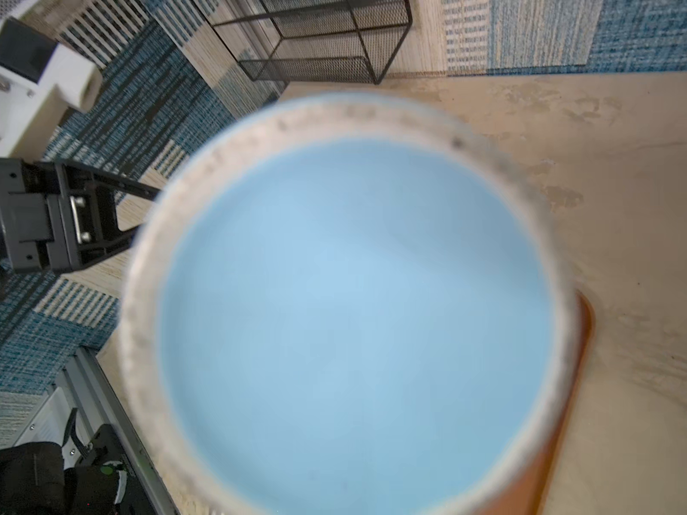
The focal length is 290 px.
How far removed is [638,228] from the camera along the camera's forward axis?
0.287 metres

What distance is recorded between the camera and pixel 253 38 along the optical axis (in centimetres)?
66.9

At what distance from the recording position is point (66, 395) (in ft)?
1.786

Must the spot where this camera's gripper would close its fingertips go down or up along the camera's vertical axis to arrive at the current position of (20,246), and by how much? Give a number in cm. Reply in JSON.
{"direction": "up", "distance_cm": 5.5}

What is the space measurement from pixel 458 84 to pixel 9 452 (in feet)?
2.462

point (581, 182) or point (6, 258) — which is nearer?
point (6, 258)

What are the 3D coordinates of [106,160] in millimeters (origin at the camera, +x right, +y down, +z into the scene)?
(-447, -171, 543)

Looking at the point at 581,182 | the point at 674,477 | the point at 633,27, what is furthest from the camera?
the point at 633,27

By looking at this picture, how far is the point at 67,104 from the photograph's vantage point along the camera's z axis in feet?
0.669

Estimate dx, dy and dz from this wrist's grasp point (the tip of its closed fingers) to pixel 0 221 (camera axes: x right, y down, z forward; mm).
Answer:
(-197, -69, 72)

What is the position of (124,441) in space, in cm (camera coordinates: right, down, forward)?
(-33.0, 25.9, 43.9)

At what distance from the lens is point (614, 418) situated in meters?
0.237

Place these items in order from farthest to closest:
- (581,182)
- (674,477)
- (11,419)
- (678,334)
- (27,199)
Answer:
(11,419)
(581,182)
(678,334)
(674,477)
(27,199)

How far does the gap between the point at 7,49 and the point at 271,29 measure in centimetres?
56.5

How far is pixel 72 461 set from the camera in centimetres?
44.8

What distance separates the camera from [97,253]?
20.5 cm

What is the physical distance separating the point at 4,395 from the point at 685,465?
93.3 cm

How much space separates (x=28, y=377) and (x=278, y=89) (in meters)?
0.788

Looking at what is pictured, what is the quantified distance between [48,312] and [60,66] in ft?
1.805

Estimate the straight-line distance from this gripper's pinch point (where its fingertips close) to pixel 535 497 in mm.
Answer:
245

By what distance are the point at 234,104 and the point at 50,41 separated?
0.554m

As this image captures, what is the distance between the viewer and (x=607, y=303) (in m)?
0.271

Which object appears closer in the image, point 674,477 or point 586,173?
point 674,477

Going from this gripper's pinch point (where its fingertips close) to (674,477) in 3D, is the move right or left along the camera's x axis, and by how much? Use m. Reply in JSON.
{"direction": "right", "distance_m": 0.242}

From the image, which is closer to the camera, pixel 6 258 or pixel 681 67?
pixel 6 258

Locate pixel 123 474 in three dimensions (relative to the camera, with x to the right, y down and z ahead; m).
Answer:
(-0.301, 0.277, 0.399)

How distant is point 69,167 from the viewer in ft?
0.609
